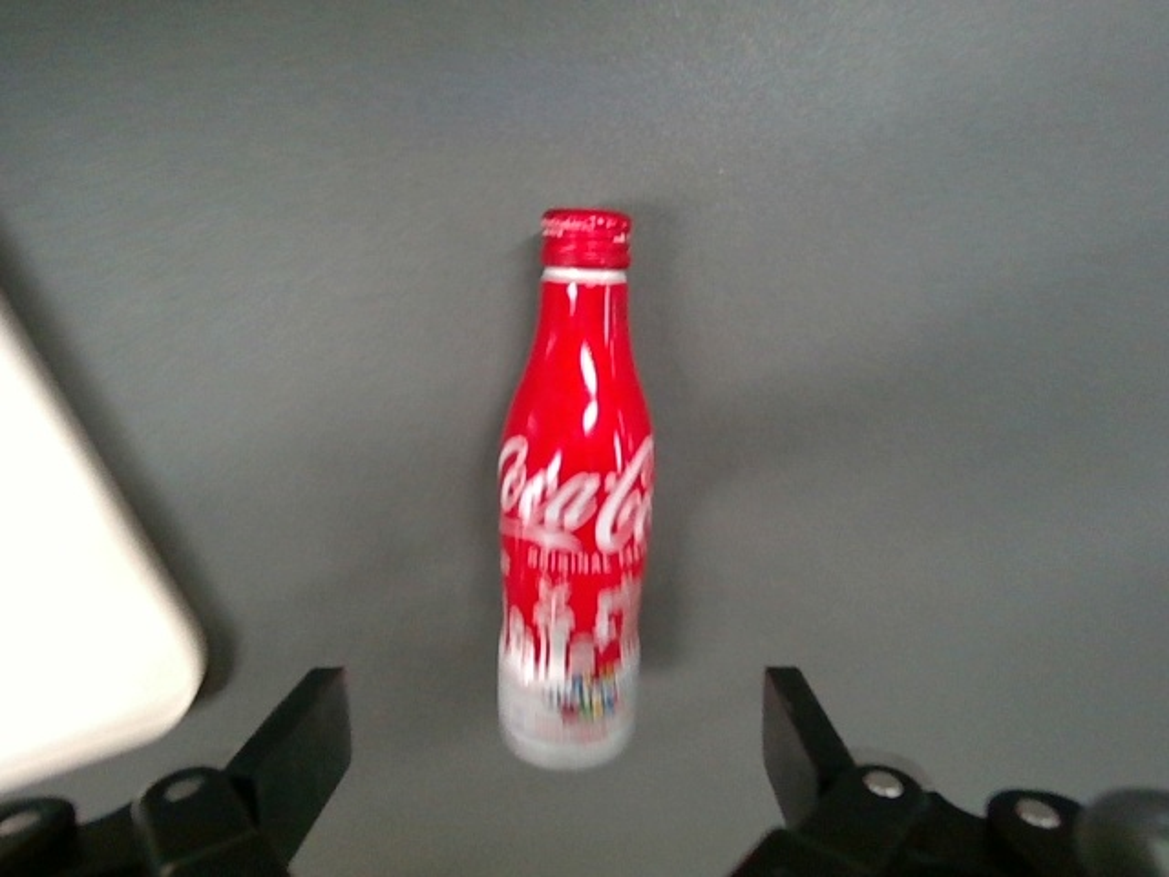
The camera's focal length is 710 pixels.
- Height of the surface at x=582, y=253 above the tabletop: 0.036 m
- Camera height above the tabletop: 0.253 m
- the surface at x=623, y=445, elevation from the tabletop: 0.047 m
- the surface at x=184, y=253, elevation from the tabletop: 0.000 m
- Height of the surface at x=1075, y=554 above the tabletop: 0.000 m
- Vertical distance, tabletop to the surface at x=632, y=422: 0.042 m
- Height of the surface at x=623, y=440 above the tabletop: 0.046 m
